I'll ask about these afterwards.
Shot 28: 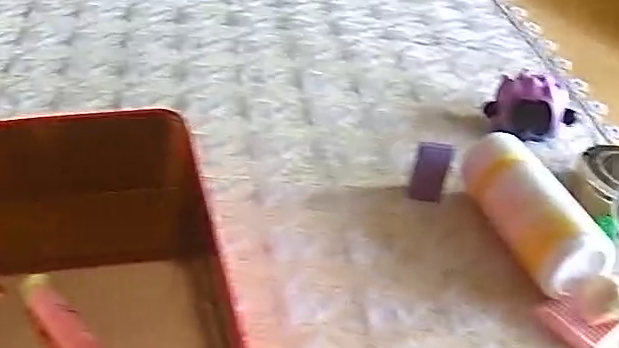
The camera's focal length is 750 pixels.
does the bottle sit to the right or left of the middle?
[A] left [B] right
[B] right
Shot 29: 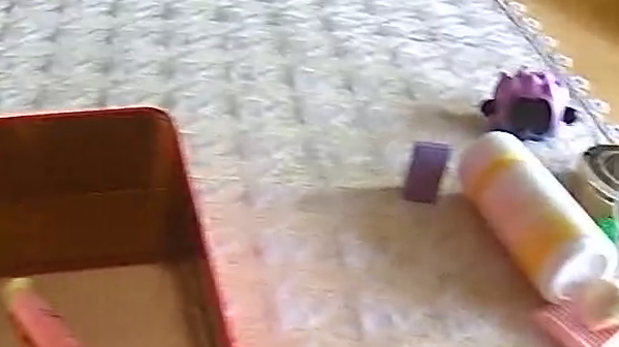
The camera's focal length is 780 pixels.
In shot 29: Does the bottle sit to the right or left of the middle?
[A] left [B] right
[B] right
